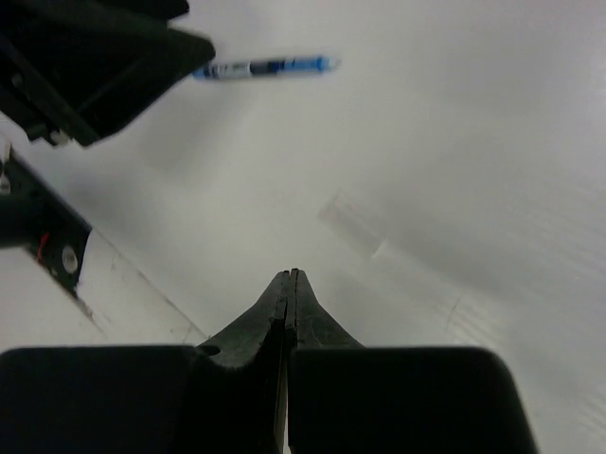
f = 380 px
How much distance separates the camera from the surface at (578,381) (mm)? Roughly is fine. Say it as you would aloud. One hundred seventy millimetres.
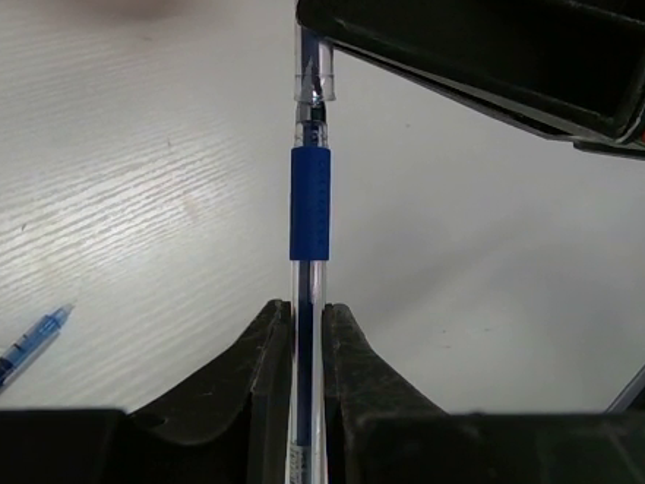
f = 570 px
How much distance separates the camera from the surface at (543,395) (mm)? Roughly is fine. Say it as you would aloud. Three hundred sixty-eight millimetres.
